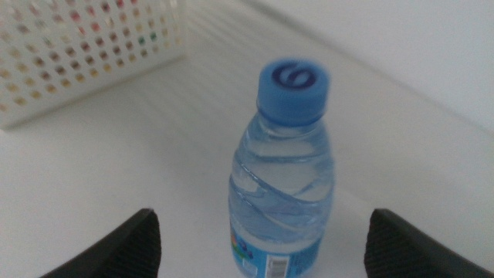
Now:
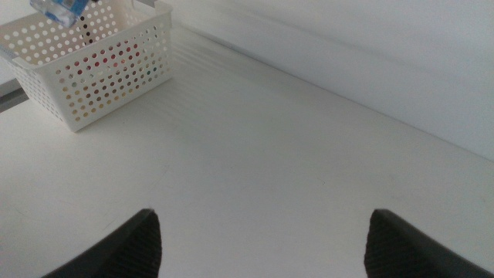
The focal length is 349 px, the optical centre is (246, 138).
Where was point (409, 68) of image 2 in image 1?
out of view
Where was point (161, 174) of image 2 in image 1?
hidden
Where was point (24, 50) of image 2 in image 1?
out of view
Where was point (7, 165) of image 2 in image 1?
out of view
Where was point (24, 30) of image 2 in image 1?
out of view
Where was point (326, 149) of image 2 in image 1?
[449, 230]
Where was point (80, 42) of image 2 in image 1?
out of view
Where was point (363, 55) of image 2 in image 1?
out of view
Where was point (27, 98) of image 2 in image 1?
out of view
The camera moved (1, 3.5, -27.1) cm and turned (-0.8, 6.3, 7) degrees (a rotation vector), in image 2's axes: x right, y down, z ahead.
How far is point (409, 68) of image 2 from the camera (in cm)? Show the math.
In image 1: out of view, so can't triangulate
Depth by eye ≈ 57.9 cm
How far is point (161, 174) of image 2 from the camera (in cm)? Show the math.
In image 1: hidden, so can't triangulate
Depth by eye ≈ 54.2 cm
